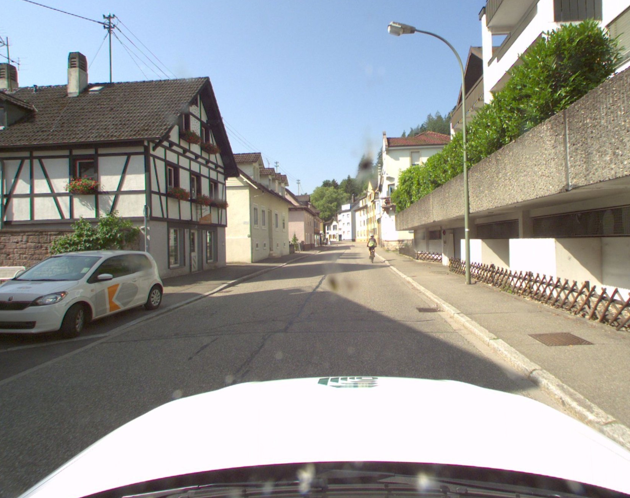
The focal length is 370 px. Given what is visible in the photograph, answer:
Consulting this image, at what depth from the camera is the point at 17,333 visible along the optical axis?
647cm

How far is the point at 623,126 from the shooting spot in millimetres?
4304

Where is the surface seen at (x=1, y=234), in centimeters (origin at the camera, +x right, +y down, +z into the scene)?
(-1107, -54, 1402)

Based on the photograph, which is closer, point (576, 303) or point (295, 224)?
point (576, 303)

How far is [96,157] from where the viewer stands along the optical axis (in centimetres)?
1442

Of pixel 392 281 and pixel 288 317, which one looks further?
pixel 392 281

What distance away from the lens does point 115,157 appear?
14368 millimetres

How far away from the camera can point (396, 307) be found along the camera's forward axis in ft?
26.5

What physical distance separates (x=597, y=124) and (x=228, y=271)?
1679cm

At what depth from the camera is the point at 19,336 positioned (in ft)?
21.9

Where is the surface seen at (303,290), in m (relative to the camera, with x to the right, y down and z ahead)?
(-0.30, 1.19, 11.03)

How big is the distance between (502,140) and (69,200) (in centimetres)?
1509

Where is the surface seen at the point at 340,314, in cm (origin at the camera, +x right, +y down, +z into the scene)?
(53, 128, 734)

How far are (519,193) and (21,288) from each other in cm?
957

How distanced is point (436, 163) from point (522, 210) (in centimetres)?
456

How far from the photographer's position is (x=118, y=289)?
7950 mm

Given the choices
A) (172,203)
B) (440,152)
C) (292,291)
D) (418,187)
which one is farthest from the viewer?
(418,187)

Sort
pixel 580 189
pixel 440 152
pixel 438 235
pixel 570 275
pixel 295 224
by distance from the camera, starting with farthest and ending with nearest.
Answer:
pixel 295 224 → pixel 438 235 → pixel 440 152 → pixel 570 275 → pixel 580 189

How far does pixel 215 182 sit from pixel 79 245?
8.39 metres

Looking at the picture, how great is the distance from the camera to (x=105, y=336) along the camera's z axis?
7091 mm

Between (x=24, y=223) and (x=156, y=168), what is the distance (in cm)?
524

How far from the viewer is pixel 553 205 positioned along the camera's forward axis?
9.05 meters

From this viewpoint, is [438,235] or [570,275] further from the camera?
[438,235]
